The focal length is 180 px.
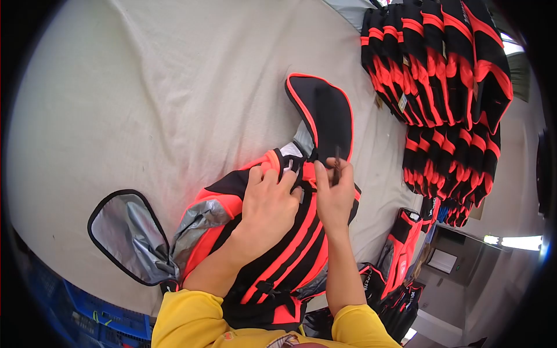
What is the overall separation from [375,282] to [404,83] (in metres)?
0.934

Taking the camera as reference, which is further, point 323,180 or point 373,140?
point 373,140

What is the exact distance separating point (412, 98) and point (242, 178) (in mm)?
659

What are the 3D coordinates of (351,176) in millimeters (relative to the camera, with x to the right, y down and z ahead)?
(131, 7, 303)

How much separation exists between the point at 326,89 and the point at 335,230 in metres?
0.325

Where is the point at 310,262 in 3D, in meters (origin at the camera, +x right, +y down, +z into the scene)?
(0.086, 0.245, 0.431)

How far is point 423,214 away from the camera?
1066 millimetres

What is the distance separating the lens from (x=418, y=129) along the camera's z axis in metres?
0.703

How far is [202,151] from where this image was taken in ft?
1.146

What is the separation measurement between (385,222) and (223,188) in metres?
0.810

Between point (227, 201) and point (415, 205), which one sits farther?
point (415, 205)

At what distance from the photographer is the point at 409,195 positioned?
870 mm

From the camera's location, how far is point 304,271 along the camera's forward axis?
428mm

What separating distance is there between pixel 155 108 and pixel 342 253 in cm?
46.3

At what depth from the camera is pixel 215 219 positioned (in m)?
0.289

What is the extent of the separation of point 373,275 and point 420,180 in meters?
0.557

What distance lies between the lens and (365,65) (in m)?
0.551

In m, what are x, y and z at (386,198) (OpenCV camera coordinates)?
(0.506, 0.123, 0.717)

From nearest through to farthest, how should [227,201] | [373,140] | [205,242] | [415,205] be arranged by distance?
[227,201] → [205,242] → [373,140] → [415,205]

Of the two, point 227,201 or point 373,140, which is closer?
point 227,201

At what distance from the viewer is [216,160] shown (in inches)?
14.44

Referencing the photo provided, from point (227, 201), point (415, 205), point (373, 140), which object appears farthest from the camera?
point (415, 205)

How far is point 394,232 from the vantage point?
76.9 cm
